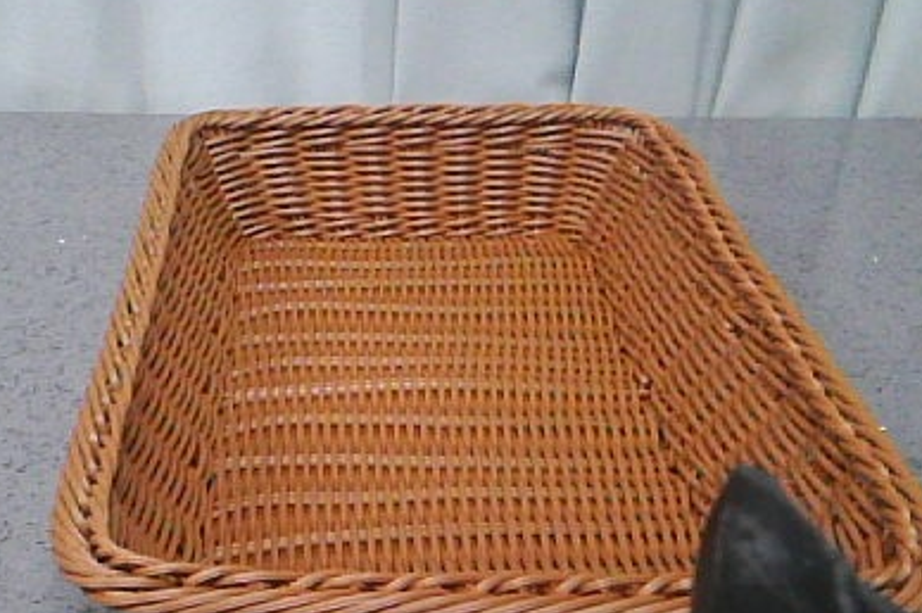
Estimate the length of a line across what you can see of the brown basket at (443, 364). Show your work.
Actual size: about 24.4 cm
Opposite edges: (84, 404), (844, 381)
Size in pixels = sqrt((844 - 84)^2 + (404 - 381)^2) = 760 px
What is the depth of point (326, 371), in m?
0.481
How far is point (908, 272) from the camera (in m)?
0.585
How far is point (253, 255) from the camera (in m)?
0.567
